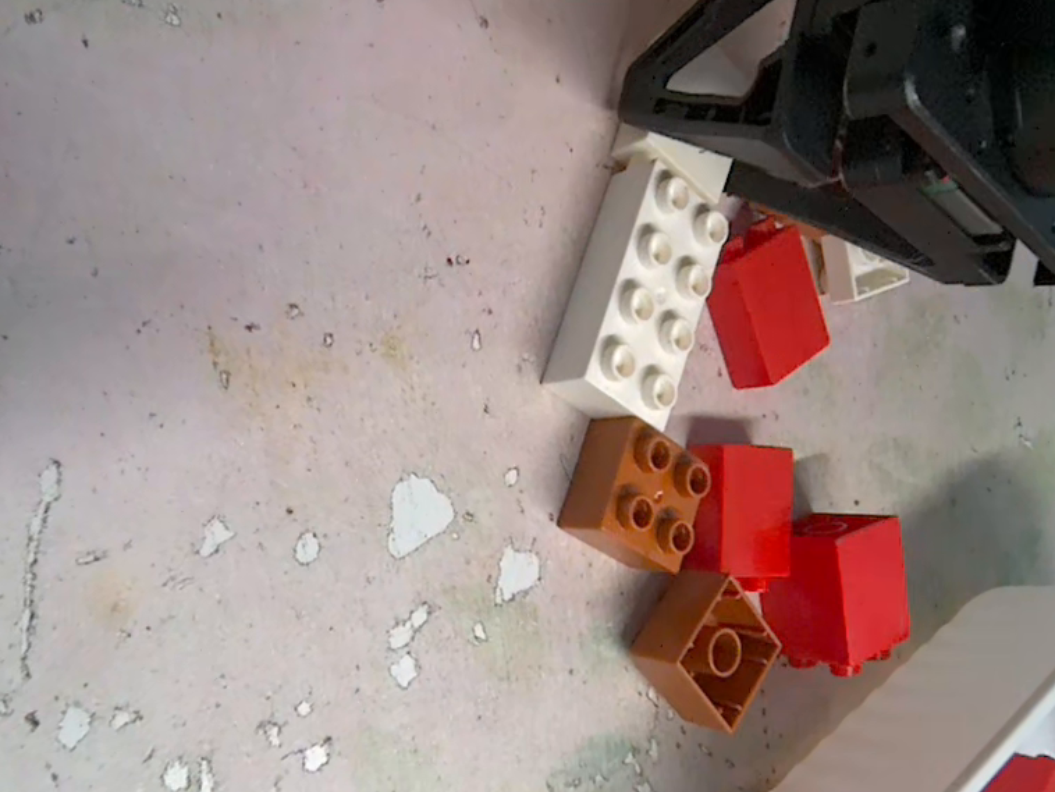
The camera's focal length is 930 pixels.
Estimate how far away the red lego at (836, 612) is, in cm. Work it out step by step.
Real size ~ 4.6 cm
Edges: (836, 515), (836, 672)
Size in the image = 672 - 515 = 157 px
Depth = focal length * real size / size in the image = 930 * 4.6 / 157 = 27.2 cm
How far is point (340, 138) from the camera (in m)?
0.227
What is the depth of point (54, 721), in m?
0.198
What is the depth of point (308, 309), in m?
0.224
